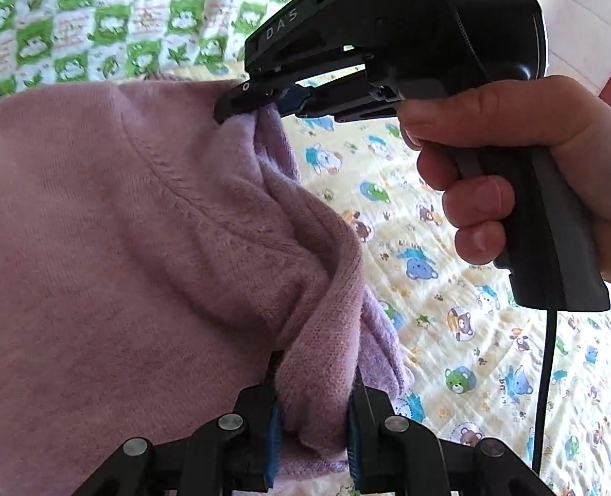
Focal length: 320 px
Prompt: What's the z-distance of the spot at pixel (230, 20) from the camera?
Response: Roughly 31.3 cm from the viewpoint.

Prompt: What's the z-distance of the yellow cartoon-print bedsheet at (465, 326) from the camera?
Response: Roughly 24.4 cm from the viewpoint.

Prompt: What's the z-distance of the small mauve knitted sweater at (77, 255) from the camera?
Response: Roughly 12.4 cm from the viewpoint.

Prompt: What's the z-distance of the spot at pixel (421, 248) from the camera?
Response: Roughly 28.1 cm from the viewpoint.

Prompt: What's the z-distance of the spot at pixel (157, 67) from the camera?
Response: Roughly 30.7 cm from the viewpoint.

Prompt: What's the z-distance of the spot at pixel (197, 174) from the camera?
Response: Roughly 15.3 cm from the viewpoint.

